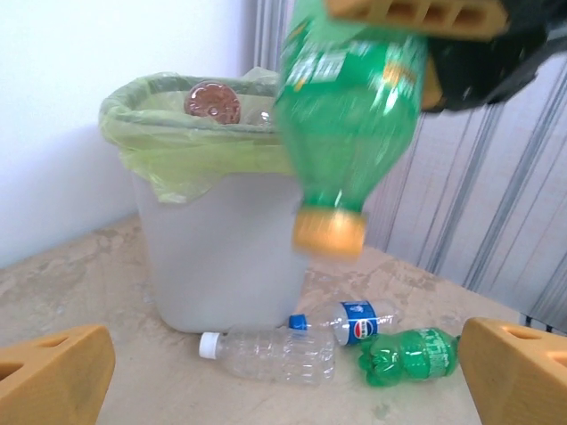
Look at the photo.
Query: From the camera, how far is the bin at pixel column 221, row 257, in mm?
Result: 386 mm
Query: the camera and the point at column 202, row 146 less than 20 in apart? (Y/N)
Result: Y
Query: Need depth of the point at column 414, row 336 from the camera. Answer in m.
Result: 0.438 m
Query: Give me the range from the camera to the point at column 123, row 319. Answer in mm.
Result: 488 mm
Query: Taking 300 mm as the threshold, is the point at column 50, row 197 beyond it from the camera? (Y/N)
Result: Y
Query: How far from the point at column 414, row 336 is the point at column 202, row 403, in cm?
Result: 26.7 cm
